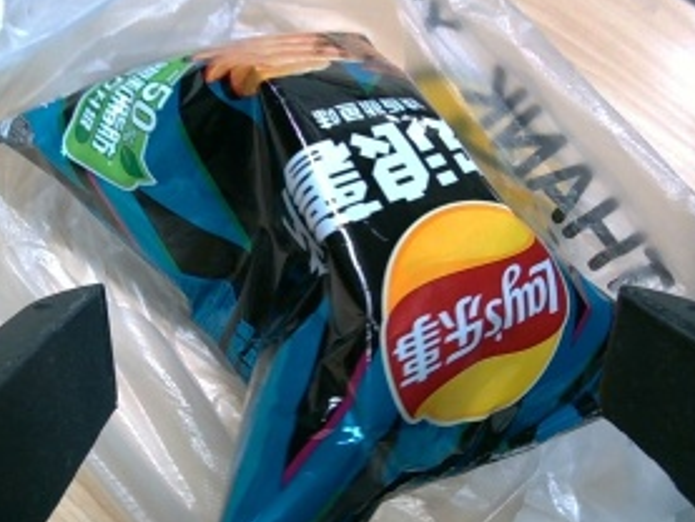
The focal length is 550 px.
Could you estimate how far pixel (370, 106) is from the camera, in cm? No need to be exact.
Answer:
15 cm.
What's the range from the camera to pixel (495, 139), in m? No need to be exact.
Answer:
0.26 m.
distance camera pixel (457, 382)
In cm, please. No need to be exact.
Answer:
13 cm.
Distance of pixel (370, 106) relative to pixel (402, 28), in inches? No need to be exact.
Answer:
5 in.
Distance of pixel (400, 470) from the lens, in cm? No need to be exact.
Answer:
13 cm.
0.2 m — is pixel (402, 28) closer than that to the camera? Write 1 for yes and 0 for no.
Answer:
0
